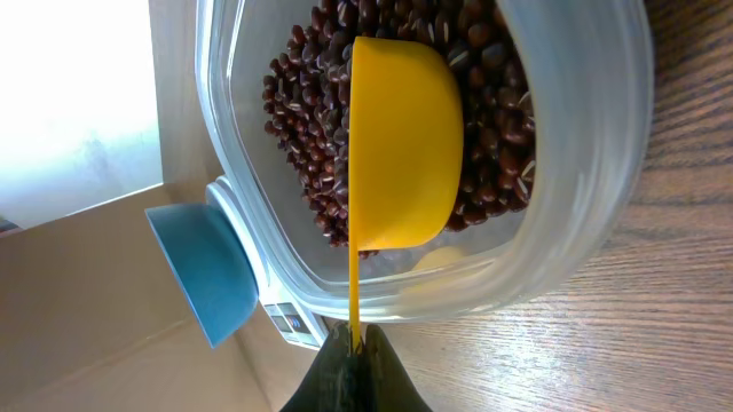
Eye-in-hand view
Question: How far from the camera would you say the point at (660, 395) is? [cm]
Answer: 12.7 cm from the camera.

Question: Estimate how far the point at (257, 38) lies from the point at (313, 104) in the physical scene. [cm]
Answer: The distance is about 3.2 cm.

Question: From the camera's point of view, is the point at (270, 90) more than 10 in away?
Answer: no

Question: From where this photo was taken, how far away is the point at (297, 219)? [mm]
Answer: Around 177 mm.

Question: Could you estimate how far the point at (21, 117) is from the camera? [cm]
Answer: 59.3 cm, roughly.

